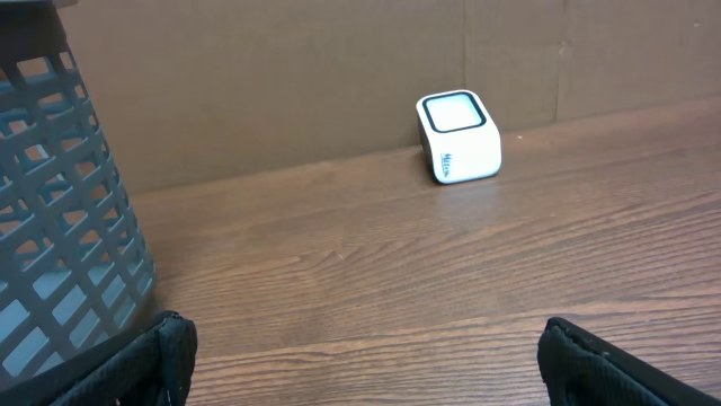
### Say whether the grey basket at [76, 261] is left of the gripper.
yep

### how far ahead of the gripper tips is the grey basket along its axis
Measure in centimetres.
Roughly 13.5 cm.

